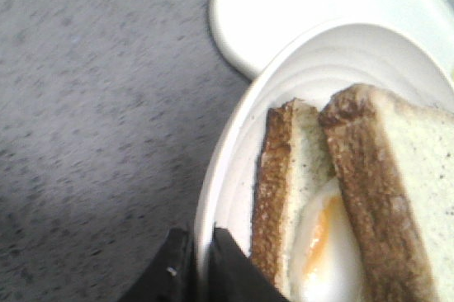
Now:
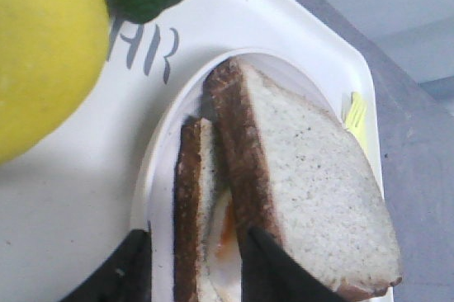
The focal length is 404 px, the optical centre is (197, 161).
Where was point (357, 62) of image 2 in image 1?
out of view
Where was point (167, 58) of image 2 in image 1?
out of view
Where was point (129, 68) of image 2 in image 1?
out of view
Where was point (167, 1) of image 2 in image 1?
out of view
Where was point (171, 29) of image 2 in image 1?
out of view
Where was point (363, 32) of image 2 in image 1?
out of view
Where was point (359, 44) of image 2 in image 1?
out of view
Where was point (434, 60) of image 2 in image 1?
out of view
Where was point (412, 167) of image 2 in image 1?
out of view
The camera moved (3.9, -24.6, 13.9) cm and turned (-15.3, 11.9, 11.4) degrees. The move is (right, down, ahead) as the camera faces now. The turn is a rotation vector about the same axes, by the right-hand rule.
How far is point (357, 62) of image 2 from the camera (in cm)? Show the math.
Match in image 1: out of view, so can't triangulate
Depth ≈ 36.0 cm
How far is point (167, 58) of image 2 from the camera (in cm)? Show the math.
Match in image 1: out of view, so can't triangulate
Depth ≈ 20.6 cm
